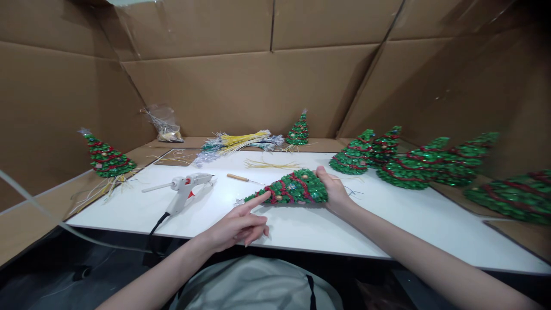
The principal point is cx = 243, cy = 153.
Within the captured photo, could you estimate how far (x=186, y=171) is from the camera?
458mm

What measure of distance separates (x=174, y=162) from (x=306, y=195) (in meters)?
0.459

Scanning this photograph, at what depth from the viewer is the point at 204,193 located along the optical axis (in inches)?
14.26

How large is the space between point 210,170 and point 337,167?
0.410 meters

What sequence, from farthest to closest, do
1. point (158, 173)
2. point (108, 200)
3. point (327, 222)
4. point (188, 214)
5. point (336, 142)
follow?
point (336, 142)
point (158, 173)
point (108, 200)
point (188, 214)
point (327, 222)

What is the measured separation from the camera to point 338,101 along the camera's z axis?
1.811ft

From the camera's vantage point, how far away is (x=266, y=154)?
1.779ft

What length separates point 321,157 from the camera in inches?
20.00

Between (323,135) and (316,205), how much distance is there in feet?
1.678

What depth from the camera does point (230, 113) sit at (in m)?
0.638

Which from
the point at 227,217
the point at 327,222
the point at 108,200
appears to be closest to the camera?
the point at 227,217

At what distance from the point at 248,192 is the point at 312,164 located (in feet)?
0.858

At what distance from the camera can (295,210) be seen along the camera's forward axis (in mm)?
301

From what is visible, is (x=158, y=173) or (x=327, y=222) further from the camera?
(x=158, y=173)

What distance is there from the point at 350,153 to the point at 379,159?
0.383 ft

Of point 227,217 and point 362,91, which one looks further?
point 362,91

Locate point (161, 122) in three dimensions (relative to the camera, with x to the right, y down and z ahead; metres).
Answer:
(-0.420, -0.214, 0.693)

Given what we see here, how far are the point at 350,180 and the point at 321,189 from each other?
191 mm

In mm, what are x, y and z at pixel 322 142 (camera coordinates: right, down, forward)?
(372, -74, 630)

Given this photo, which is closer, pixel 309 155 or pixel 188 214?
pixel 188 214

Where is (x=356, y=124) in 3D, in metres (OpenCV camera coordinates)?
(0.514, -0.174, 0.607)

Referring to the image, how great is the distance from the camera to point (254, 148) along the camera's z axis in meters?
0.586

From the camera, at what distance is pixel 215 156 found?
54.1 centimetres
